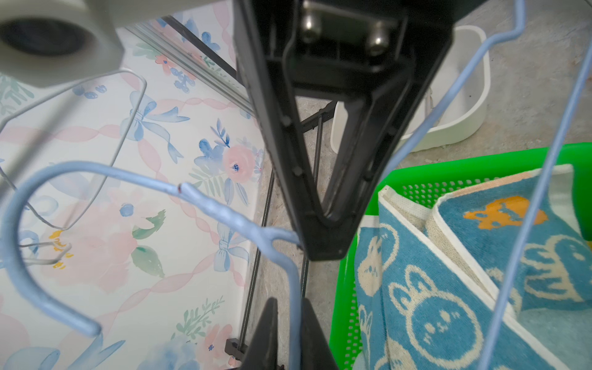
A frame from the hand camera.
Compared with the fingertips, the blue bunny towel @ 424,309 sits off to the side by 10.8 centimeters to the right.
Aligning the TCP with the bright green plastic basket @ 422,182 requires a shift to the right.
Counting only the direction the gripper points, the blue bunny towel @ 424,309 is ahead of the jaw tips by 4.7 centimeters.
Moving straight along its axis, the tool tip reaches the level of the bright green plastic basket @ 422,182 after 16.5 centimeters.
